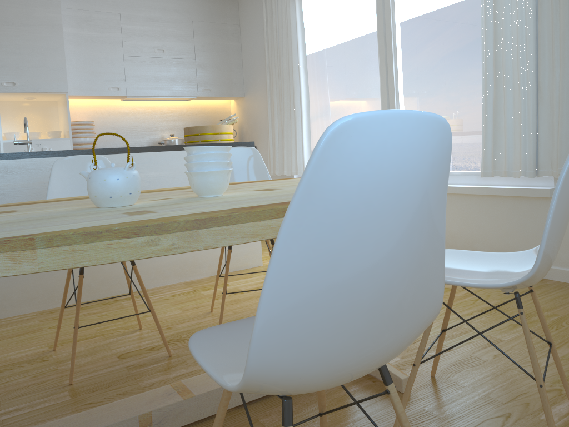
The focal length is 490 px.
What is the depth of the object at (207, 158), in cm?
155.7
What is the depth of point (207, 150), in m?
1.511
